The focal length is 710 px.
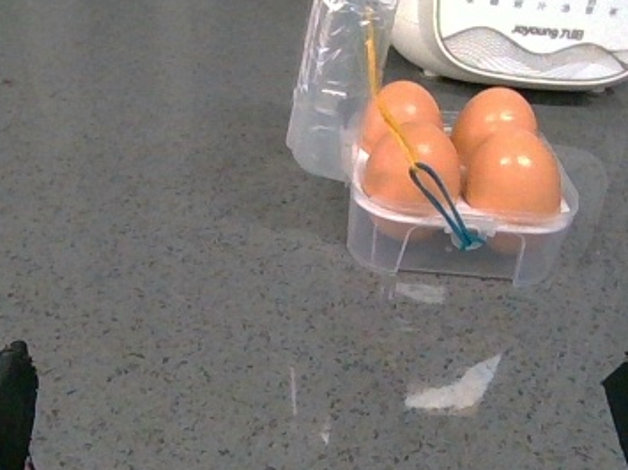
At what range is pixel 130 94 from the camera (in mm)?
478

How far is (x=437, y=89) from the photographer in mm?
517

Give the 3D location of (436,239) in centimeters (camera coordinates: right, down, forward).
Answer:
(5.2, 0.2, 30.9)

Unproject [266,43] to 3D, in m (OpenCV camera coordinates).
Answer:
(-0.041, -0.163, 0.596)

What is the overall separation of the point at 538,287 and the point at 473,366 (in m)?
0.069

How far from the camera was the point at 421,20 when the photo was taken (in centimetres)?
48.8

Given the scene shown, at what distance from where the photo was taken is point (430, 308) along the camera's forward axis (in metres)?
0.307

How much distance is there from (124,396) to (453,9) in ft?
1.121

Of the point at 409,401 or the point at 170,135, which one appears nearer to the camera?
the point at 409,401

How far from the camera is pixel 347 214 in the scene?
0.367 meters

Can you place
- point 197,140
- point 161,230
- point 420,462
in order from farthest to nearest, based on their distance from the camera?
1. point 197,140
2. point 161,230
3. point 420,462

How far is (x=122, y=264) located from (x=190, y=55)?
0.946 feet

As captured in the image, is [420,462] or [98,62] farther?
[98,62]

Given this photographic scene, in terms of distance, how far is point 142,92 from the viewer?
479 mm

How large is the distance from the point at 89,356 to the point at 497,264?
17.9 centimetres

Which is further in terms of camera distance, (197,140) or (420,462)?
(197,140)

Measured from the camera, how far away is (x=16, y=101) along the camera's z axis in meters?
0.451

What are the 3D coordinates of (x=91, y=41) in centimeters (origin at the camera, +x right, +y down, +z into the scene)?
(-18.4, -16.0, 56.6)

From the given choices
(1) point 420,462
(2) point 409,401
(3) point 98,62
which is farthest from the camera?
(3) point 98,62

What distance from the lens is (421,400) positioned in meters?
0.261

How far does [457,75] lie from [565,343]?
0.262m

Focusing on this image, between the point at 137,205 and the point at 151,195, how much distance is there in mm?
12

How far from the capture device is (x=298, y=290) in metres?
0.308
